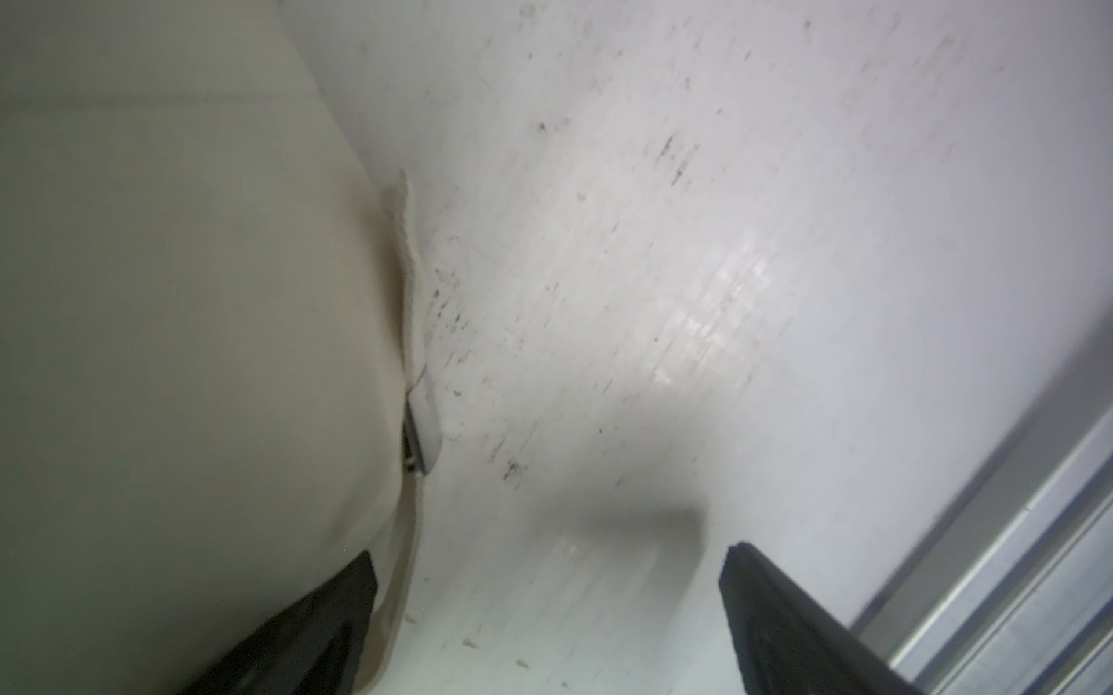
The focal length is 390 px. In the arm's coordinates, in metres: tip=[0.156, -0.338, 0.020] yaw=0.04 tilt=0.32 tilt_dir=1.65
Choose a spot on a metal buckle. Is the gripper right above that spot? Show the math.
Metal buckle: at (421, 420)
Where the gripper would land: (550, 533)
Offset right in the picture ≈ -0.033 m
Offset up in the picture ≈ 0.031 m
Picture right, in the arm's axes = (cos(yaw), sin(yaw)) = (cos(0.04), sin(0.04)) = (0.999, 0.040)
Picture up, in the arm's axes = (-sin(yaw), cos(yaw)) = (-0.040, 0.999)
Move = offset right × picture right + offset up × picture up = -0.033 × (0.999, 0.040) + 0.031 × (-0.040, 0.999) = (-0.034, 0.030) m
Target = tip + move = (0.156, -0.338) + (-0.034, 0.030) = (0.122, -0.308) m
Distance to move = √((-0.034)² + 0.030²) = 0.045 m
Lined up (within 0.02 m)? 0.045 ≥ 0.02, so no
